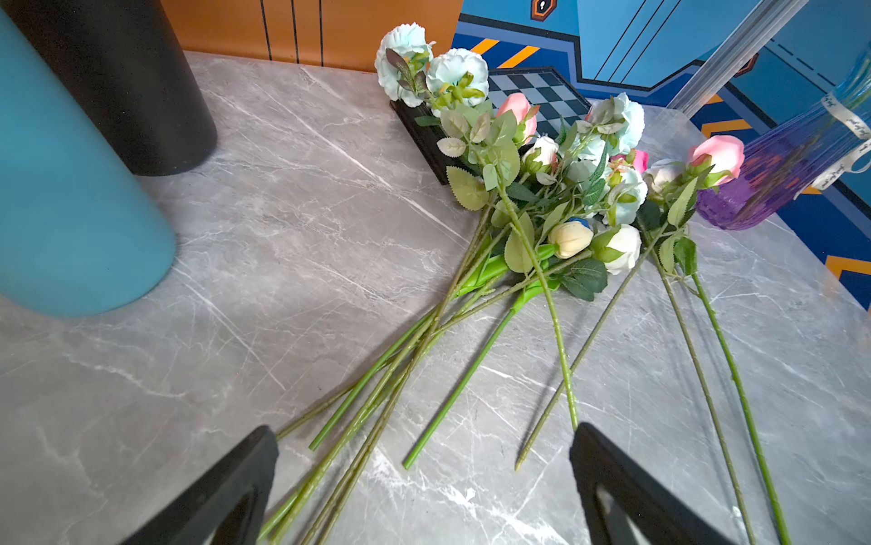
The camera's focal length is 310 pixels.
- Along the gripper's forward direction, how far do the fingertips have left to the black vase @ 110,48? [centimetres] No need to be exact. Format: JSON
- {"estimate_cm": 19}
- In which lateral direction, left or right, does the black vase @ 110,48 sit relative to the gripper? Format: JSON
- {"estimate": "left"}
